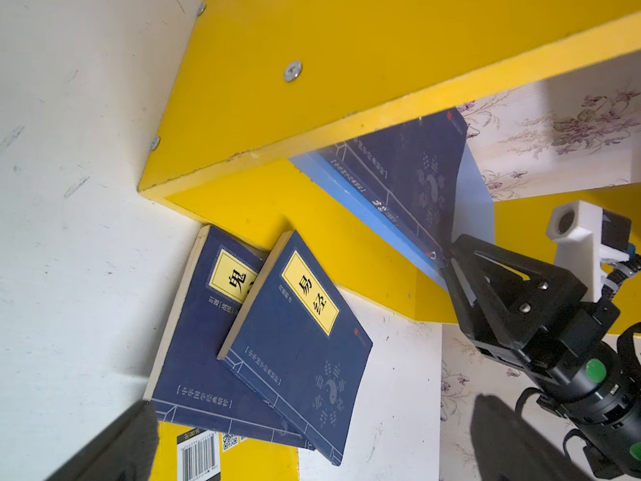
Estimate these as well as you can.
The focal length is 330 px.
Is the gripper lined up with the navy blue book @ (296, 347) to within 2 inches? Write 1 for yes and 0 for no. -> 0
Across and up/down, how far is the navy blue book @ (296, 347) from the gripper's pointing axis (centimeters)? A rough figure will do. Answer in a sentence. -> To line the gripper up with the navy blue book @ (296, 347) in its own frame, it should move 2 centimeters to the left and 14 centimeters down.
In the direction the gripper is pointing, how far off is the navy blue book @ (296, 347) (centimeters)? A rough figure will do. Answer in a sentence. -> Moving straight along its axis, the tool tip reaches the level of the navy blue book @ (296, 347) after 16 centimeters.
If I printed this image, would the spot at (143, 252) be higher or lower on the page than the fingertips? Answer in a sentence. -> In the image, the spot at (143, 252) appears higher than the fingertips.
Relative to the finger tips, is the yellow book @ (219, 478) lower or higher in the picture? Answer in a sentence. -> In the picture, the yellow book @ (219, 478) appears lower than the finger tips.
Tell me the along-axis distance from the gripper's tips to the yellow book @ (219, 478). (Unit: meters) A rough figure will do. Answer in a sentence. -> Measured along the approach axis, the fingertips are short of the yellow book @ (219, 478) by 0.07 meters.
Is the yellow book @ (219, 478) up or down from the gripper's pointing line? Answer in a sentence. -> For pointing at the yellow book @ (219, 478), the required vertical shift in the tool frame is down.
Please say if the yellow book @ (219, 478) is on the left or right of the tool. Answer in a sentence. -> Relative to the gripper, the yellow book @ (219, 478) is on the left.
